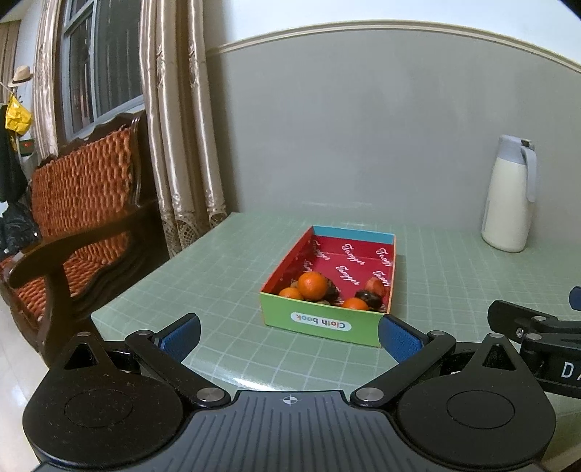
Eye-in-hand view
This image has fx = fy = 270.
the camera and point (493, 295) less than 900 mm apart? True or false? True.
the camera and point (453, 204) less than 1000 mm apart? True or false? True.
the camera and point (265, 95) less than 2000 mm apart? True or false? True.
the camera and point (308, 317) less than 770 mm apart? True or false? True.
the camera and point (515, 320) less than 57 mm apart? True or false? False.
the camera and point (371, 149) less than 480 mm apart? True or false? False.
